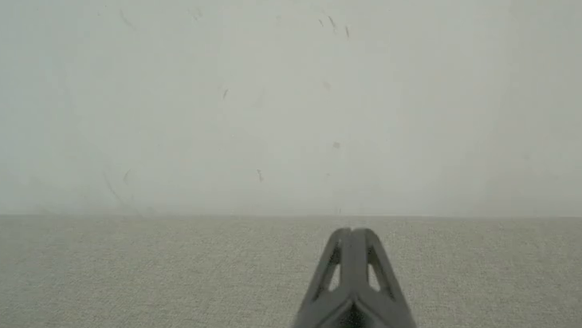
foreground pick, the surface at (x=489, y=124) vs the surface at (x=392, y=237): surface at (x=392, y=237)
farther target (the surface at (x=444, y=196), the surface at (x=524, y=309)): surface at (x=444, y=196)
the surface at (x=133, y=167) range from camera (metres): 0.691
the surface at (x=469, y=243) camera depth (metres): 0.357
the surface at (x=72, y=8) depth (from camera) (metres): 0.598
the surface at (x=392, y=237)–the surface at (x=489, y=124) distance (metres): 0.241
